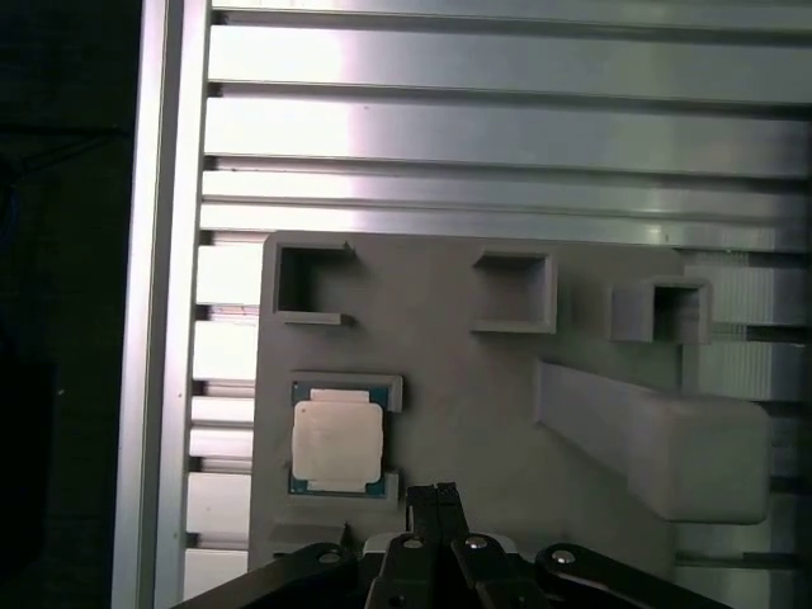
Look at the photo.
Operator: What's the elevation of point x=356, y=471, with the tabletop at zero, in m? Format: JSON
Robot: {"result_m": 0.022}
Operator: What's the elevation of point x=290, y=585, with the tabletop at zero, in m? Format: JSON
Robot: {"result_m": 0.167}
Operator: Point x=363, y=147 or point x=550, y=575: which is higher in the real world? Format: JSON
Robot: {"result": "point x=550, y=575"}
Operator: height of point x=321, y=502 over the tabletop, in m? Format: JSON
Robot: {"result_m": 0.018}
